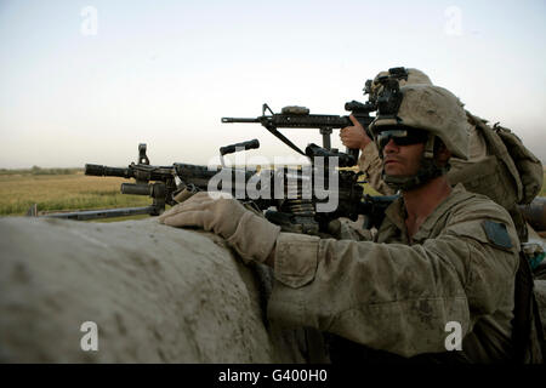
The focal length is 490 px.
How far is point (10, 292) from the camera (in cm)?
63.7
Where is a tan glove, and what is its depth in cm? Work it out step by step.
Location: (226, 224)
Edge pixels: (174, 206), (274, 241)
Size in pixels = sqrt((274 - 174)**2 + (241 - 206)**2) = 106 px
Physical size ~ 24.0 cm
Distance = focal length * physical size / size in pixels = 490 * 24.0 / 106 = 110.9 cm
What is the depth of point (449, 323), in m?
1.038
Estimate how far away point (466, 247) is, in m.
1.121
